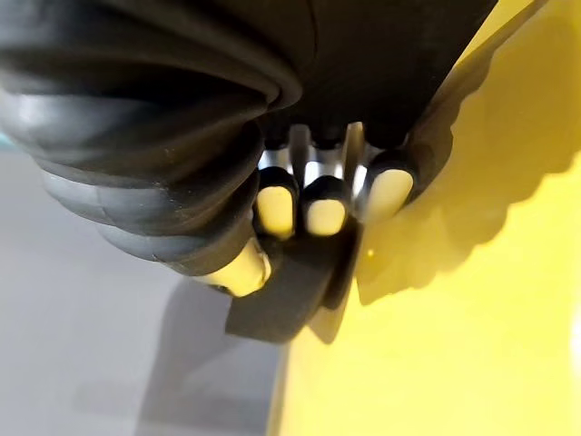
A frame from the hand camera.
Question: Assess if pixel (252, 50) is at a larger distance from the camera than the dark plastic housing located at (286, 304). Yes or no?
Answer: No

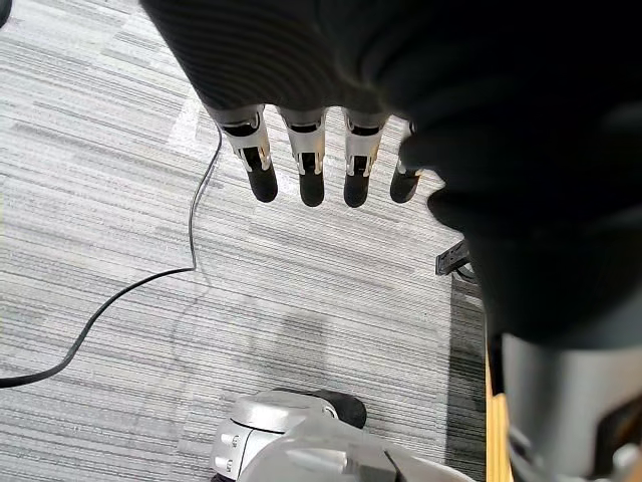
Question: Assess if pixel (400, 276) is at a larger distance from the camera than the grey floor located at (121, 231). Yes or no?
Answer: Yes

